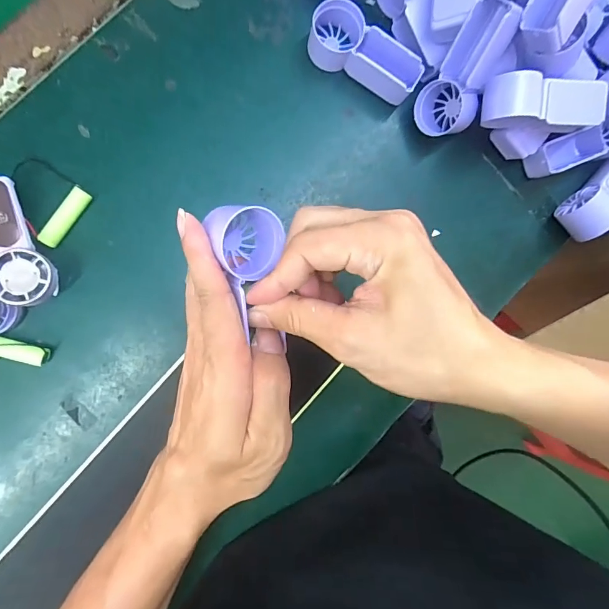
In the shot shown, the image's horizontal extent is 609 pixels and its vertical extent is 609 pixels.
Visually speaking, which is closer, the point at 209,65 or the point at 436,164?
the point at 209,65

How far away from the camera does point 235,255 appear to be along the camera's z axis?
0.775ft

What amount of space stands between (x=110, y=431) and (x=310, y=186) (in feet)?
0.86

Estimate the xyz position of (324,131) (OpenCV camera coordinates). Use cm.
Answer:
(1.7, -14.5, 33.2)

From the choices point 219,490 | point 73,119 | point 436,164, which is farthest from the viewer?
point 436,164

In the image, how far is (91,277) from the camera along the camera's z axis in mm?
316

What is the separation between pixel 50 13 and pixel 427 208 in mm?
338

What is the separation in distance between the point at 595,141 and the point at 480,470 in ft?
1.36

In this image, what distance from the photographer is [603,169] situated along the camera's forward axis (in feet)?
1.17

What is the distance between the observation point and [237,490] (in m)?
0.23

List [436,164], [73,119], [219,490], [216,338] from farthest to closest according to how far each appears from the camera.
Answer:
[436,164] > [73,119] > [219,490] > [216,338]

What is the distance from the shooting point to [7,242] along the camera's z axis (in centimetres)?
27.8

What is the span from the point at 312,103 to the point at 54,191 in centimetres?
21.8

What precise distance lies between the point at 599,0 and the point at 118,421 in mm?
524

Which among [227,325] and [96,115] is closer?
[227,325]

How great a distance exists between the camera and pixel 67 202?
29.9cm

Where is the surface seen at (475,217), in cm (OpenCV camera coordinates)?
(15.4, -7.9, 36.1)

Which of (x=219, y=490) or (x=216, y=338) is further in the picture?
(x=219, y=490)

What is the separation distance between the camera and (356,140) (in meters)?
0.34

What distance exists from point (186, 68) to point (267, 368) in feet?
0.85

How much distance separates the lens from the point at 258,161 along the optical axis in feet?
1.07

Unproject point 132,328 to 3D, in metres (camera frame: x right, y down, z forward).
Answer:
(-0.142, 0.020, 0.324)

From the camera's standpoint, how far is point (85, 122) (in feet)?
1.01
